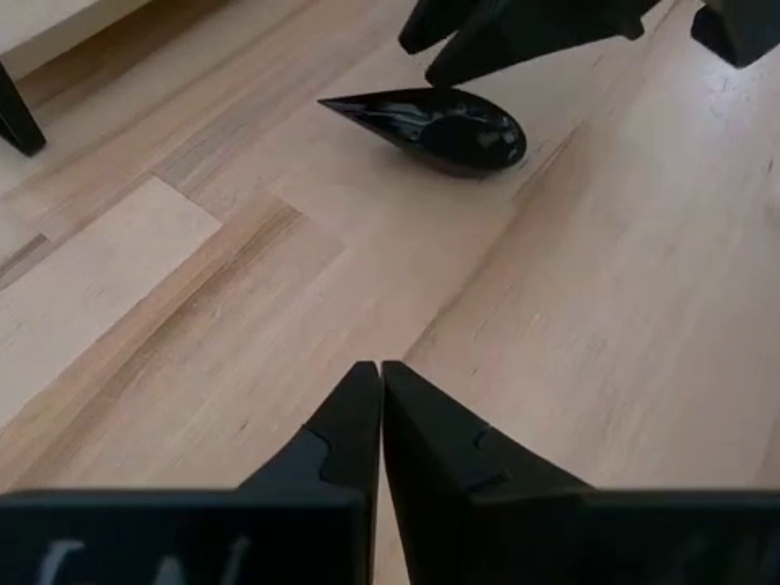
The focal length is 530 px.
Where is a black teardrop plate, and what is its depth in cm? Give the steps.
Position in the image: (439, 122)
Endpoints: (410, 152), (442, 88)
Size in the image = √((442 − 410)² + (152 − 88)²) = 72 px
True size ≈ 3.1 cm
Depth = focal length × true size / size in the image = 530 × 3.1 / 72 = 22.8 cm
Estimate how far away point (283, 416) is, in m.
0.188
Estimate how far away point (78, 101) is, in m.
0.252
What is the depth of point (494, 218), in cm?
23.7
